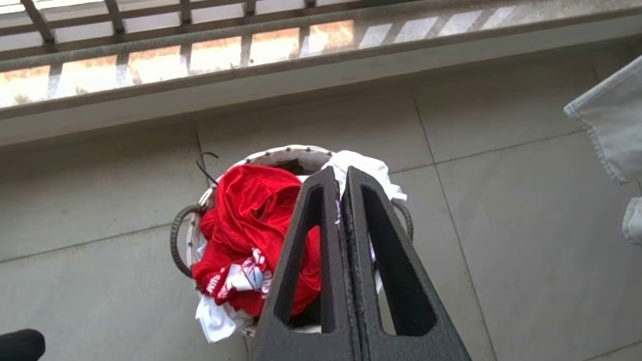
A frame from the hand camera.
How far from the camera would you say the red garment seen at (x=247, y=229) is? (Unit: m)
0.86m
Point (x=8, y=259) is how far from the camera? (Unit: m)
1.16m
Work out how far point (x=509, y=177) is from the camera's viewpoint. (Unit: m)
1.45m
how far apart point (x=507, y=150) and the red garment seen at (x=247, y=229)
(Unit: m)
0.91m
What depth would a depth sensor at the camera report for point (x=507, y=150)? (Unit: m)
1.47m
